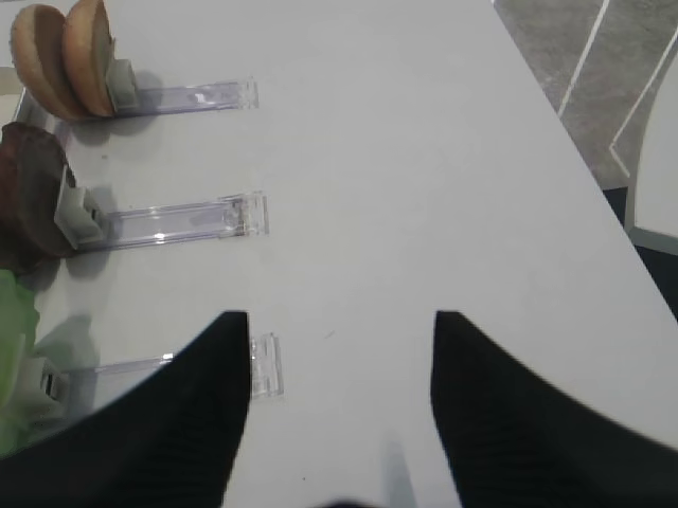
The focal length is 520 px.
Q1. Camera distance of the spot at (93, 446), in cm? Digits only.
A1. 6.6

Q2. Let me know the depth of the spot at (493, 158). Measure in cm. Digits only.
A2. 44.5

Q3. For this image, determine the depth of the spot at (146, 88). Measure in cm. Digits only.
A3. 49.5

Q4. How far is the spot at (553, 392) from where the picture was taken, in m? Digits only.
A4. 0.084

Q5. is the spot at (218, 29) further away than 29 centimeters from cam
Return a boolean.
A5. True

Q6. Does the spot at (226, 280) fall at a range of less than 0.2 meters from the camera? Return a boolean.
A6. False

